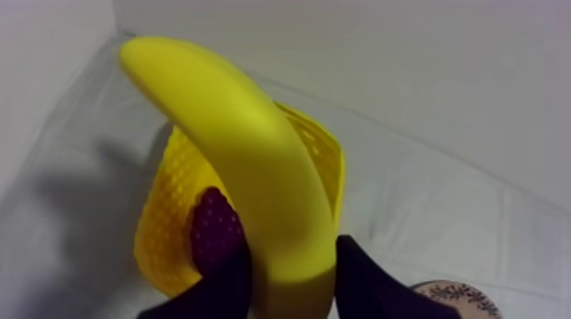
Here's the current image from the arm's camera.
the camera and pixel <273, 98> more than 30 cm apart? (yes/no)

Yes.

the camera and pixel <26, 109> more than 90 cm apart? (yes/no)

No.

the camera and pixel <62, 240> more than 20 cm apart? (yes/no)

Yes.

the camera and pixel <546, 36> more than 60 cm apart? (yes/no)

No.

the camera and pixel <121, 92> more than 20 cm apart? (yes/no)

Yes.

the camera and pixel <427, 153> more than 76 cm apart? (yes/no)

No.

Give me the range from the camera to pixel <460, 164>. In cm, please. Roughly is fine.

59 cm.

